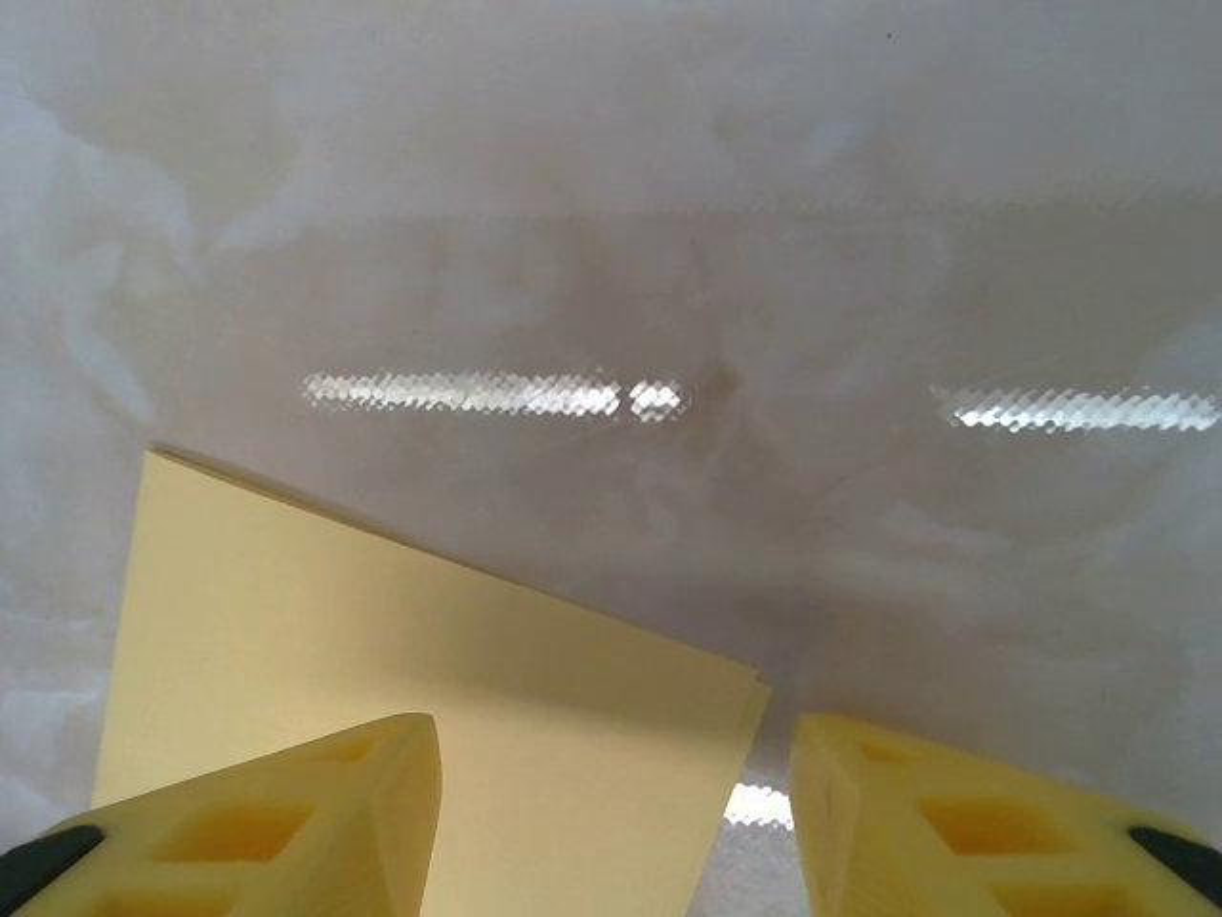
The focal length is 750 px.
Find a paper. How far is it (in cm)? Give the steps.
Pixel: (281, 625)
Opposite edges: (121, 626), (710, 840)
Apparent size = √((710 − 121)² + (840 − 626)²) = 627 px
Physical size ≈ 9.7 cm
Distance from the camera = focal length × physical size / apparent size = 750 × 9.7 / 627 = 11.6 cm
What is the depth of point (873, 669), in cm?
9.3
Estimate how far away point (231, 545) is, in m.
0.111
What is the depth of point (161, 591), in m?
0.116
